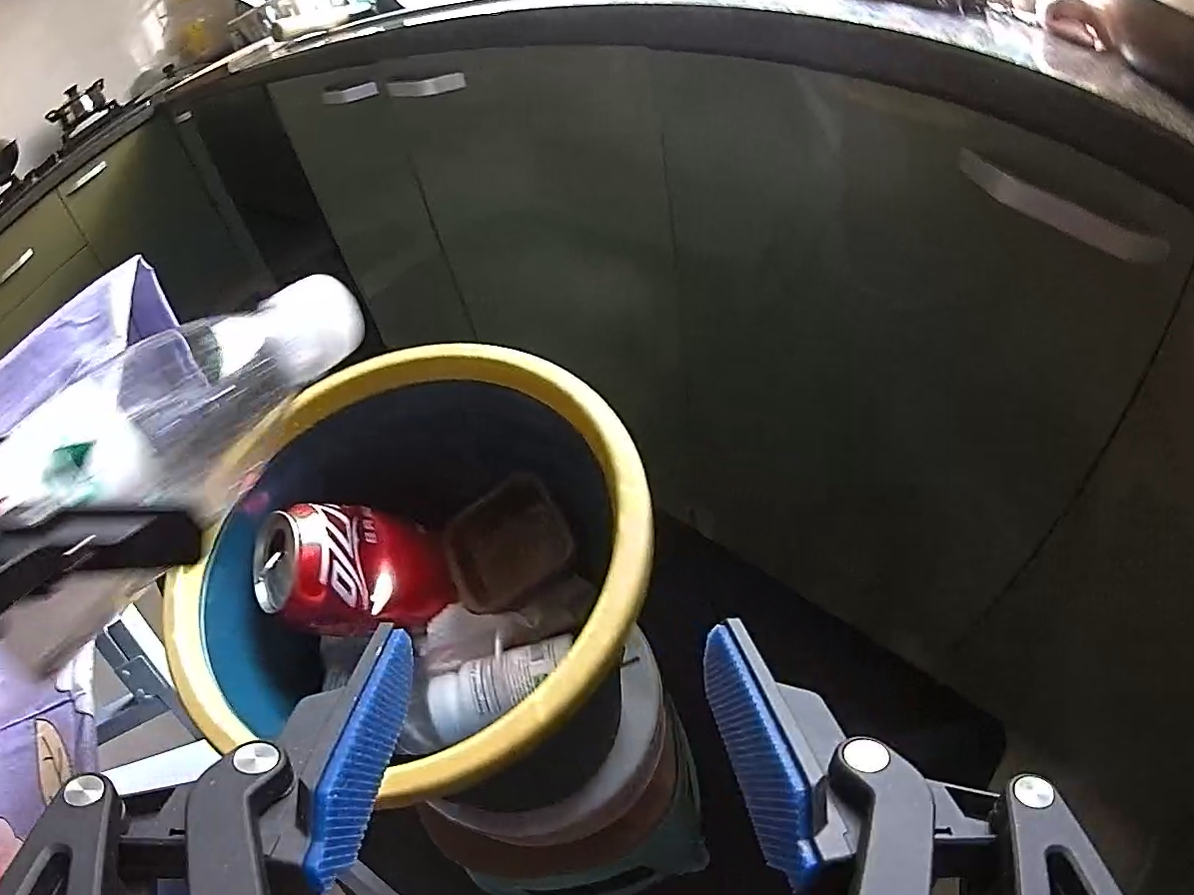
(1) Estimate the real-world distance between the red cola can at pixel (337,570) and the small white bottle at pixel (454,705). Report lengths in meters. Reply in plain English.
Solution: The real-world distance between the red cola can at pixel (337,570) and the small white bottle at pixel (454,705) is approximately 0.094 m.
(2) how wide would u say the red cola can at pixel (337,570) is
Report lengths in meters. Reply in plain English.
Solution: Width-wise, the red cola can at pixel (337,570) comes in at 0.072 m.
